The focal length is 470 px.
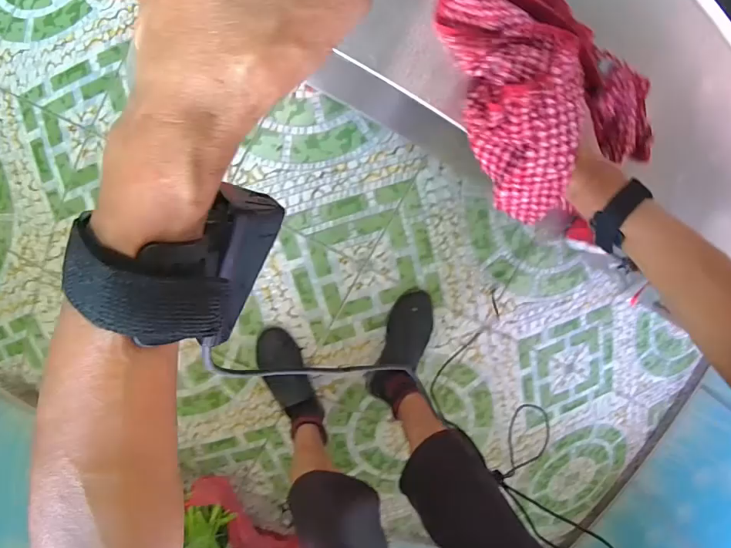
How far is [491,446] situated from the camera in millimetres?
1146

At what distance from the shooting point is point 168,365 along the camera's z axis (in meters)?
0.16

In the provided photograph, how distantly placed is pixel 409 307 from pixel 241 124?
0.85m

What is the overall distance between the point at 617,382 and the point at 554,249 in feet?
1.63

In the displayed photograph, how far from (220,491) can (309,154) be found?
67.3 cm

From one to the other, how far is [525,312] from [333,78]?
0.66 metres

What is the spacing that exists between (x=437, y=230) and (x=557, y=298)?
0.35 metres

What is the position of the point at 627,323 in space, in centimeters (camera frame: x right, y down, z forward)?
(69.5, 13.0, 111.6)

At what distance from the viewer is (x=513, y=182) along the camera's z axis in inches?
15.83

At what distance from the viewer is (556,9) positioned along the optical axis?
37.4 cm

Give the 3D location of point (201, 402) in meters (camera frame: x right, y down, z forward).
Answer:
(-0.351, 0.275, 0.946)

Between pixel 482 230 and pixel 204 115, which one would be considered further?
pixel 482 230

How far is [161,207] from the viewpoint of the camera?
0.440 ft

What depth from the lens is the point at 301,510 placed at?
0.63 metres

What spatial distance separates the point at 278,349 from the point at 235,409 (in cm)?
17.9

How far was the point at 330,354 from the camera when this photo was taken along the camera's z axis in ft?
3.18

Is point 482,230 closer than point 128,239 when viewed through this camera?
No

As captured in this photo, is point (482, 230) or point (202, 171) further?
point (482, 230)

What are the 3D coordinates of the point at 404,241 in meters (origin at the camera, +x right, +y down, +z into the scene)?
(0.076, -0.064, 0.931)

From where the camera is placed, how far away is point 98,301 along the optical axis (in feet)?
0.43

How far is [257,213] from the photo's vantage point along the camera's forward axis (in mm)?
190
